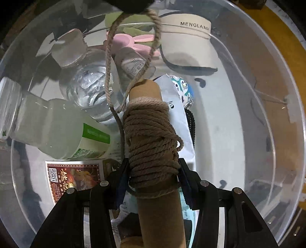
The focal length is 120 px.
Pixel (155, 52) is how far from the white pouch at (172, 106)?
Answer: approximately 16.0 centimeters
Pixel (124, 125) is how far from the camera?
Answer: approximately 11.3 centimeters
Length of the straight line joining pixel (84, 197) and pixel (124, 125)?
Answer: approximately 7.5 centimeters
How far would I have to move to get from pixel (161, 109) to pixel (228, 115) in a straight line?
Answer: approximately 22.4 centimeters
Depth estimate for the white pouch at (172, 106), please.
Answer: approximately 15.0 centimeters
how far away is pixel (155, 52) from the camera in this shot
Answer: approximately 22.0 centimeters
If you measured from the camera, would pixel (84, 197) or pixel (161, 109) be closer?
Answer: pixel (84, 197)
Tell me which of pixel (220, 168) and pixel (199, 199) is more distant from the lens.
Answer: pixel (220, 168)
